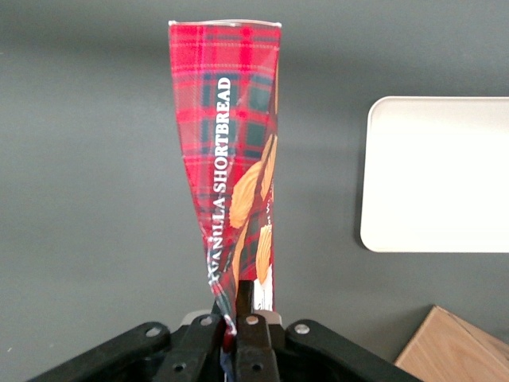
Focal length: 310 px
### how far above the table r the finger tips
38.0 centimeters

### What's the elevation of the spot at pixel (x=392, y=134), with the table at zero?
0.0 centimeters

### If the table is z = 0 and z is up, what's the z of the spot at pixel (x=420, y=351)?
3.6 centimeters

